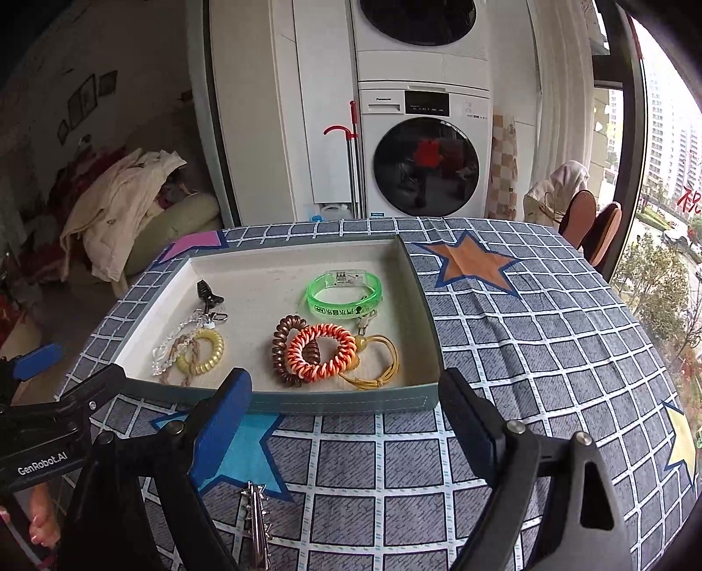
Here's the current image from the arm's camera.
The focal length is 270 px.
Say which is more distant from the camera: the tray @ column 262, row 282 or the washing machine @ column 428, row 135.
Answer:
the washing machine
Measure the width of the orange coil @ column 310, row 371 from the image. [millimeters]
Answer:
roughly 54 mm
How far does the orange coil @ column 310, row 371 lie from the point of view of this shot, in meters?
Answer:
roughly 0.187 m
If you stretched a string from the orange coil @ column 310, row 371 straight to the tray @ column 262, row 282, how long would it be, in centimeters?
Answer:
roughly 16.8 cm
